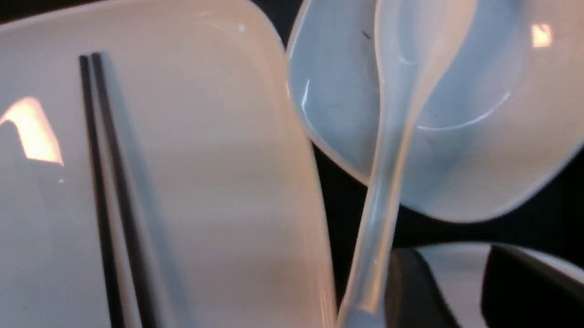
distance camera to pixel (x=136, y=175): 23.3 cm
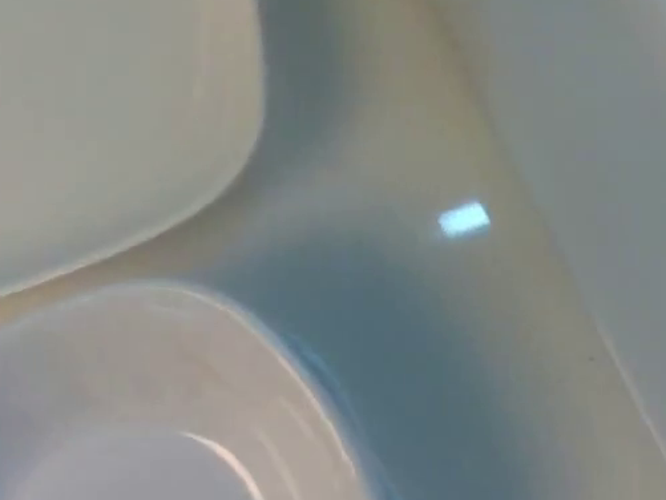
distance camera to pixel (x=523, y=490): 32.1 cm
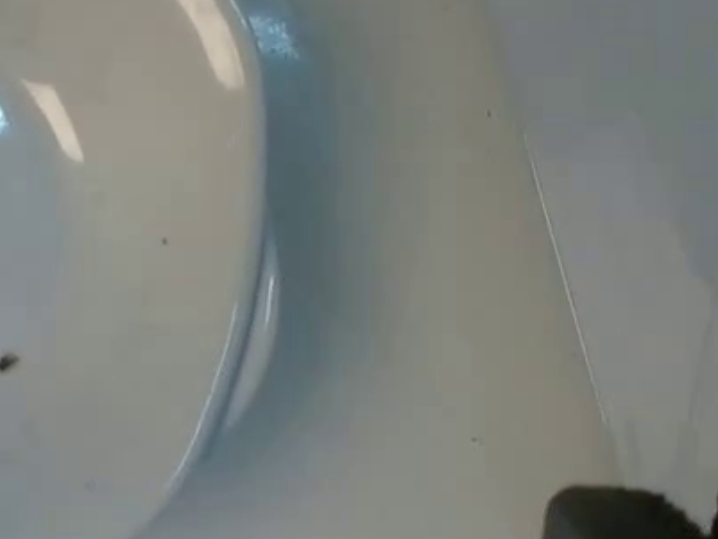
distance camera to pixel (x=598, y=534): 11.3 cm
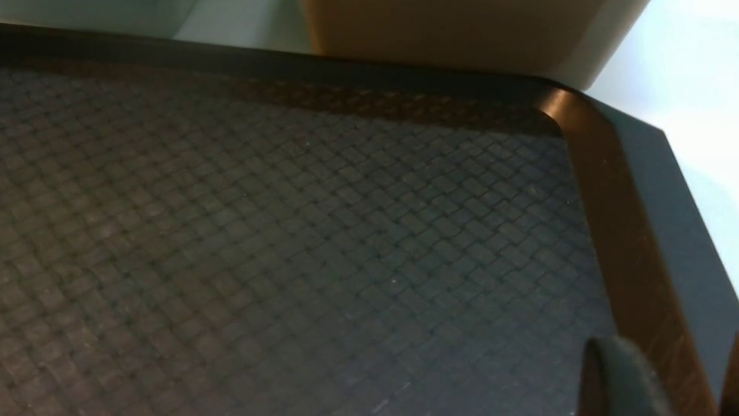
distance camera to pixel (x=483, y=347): 26.6 cm
